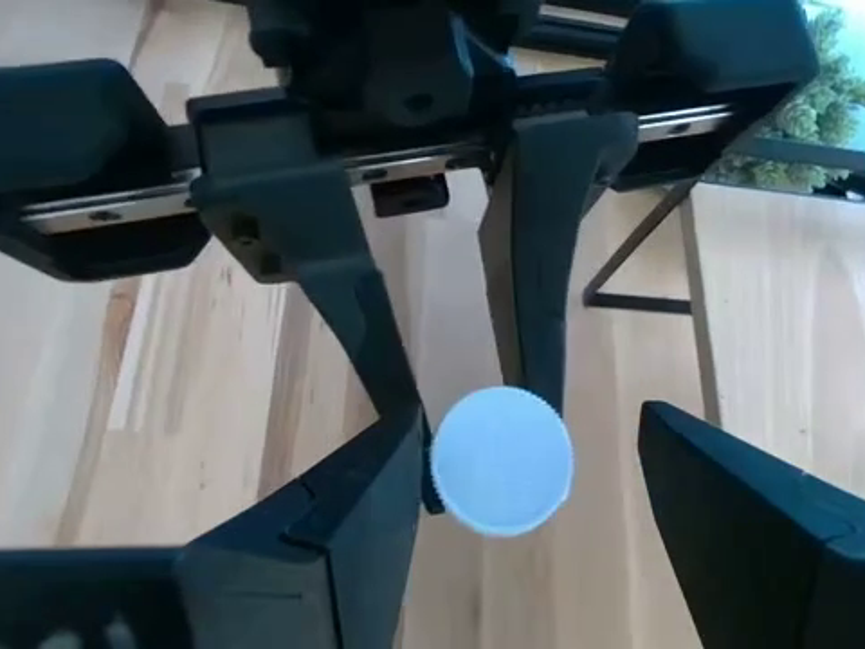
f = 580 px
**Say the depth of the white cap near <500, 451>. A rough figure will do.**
0.10 m

